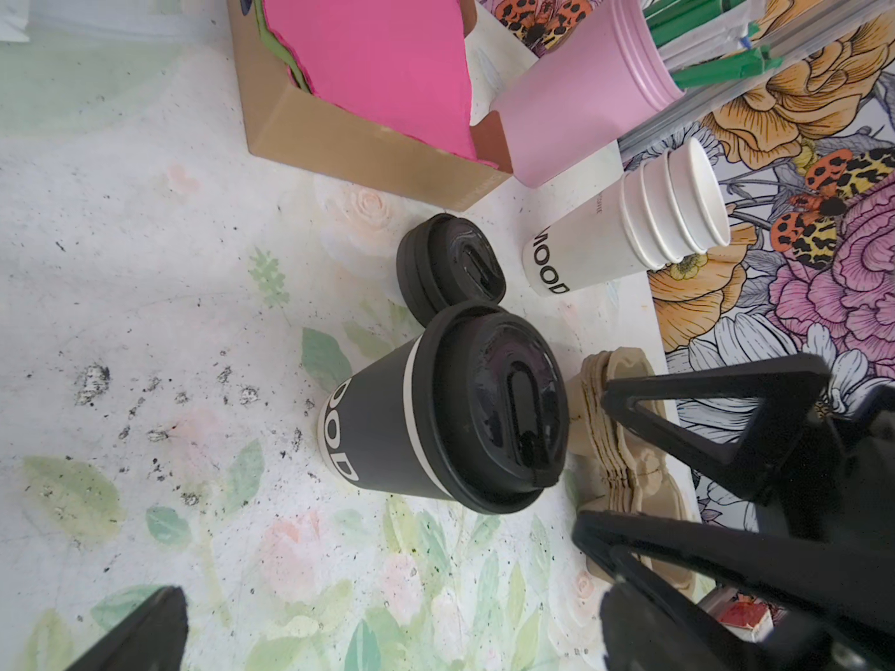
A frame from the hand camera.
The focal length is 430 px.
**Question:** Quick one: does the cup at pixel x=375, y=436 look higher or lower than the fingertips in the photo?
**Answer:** higher

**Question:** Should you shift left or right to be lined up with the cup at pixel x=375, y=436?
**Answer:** left

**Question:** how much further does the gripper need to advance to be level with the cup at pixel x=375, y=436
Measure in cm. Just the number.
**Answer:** 9.6

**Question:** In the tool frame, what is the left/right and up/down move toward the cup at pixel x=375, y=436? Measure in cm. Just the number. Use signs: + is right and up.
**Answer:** [-1.0, -2.3]

